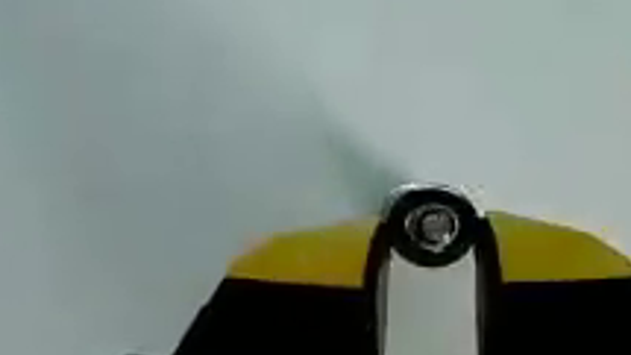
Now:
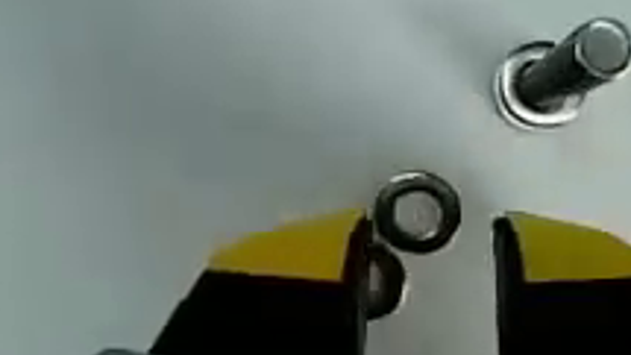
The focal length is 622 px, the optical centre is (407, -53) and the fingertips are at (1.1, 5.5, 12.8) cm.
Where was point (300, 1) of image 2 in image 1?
[234, 135]
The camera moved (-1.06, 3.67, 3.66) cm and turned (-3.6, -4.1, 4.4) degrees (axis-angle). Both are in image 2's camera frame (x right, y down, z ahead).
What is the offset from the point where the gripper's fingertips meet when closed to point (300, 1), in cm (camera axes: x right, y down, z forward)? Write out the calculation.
In image 1: (234, 135)
Lens distortion: too large to triangulate
Estimated depth ≈ 14.7 cm
Right of the camera = (x − centre x) × depth / focal length = (300 − 407) × 14.7 / 622 = -2.5 cm
Down from the camera = (y − centre y) × depth / focal length = (1 − (-53)) × 14.7 / 622 = 1.3 cm
From the fingertips = (right, down, depth) − fingertips = (-2.5, 1.3, 14.7) − (1.1, 5.5, 12.8) = (-3.6, -4.2, 1.9) cm
Would closing now pinch that exact spot? no
